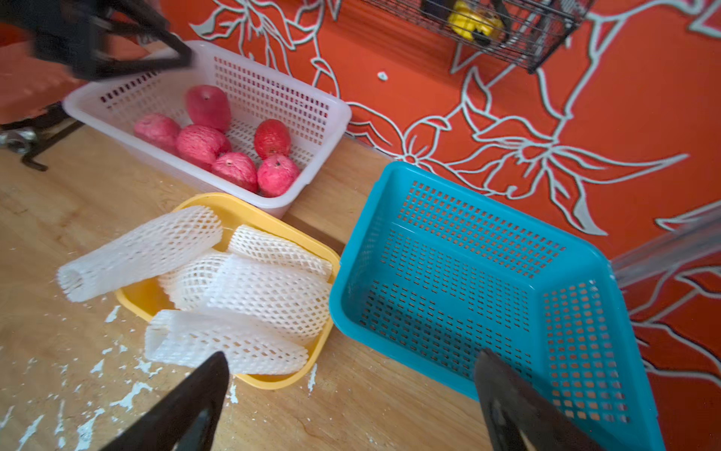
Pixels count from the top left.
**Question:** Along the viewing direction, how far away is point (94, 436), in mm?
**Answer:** 250 mm.

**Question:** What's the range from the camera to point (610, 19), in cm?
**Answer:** It's 31.5 cm away.

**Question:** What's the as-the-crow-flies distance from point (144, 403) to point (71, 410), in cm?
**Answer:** It comes to 6.5 cm.

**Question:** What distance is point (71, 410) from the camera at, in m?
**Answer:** I'd say 0.257 m.

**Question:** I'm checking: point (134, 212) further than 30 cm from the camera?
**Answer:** yes

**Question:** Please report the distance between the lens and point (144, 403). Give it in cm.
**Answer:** I'd say 27.0 cm.

